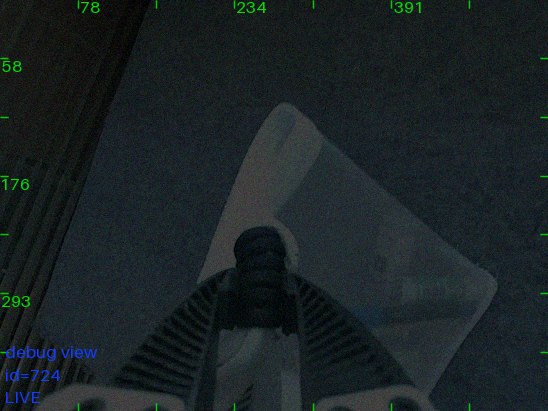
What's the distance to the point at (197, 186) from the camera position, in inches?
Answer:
18.0 inches.
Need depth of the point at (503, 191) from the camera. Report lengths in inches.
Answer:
11.5 inches.
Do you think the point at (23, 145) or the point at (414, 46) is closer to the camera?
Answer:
The point at (414, 46).
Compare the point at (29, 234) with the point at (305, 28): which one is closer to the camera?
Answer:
The point at (305, 28).
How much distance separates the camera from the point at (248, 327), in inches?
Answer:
4.9 inches.
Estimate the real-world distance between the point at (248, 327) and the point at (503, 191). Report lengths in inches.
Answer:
9.8 inches.
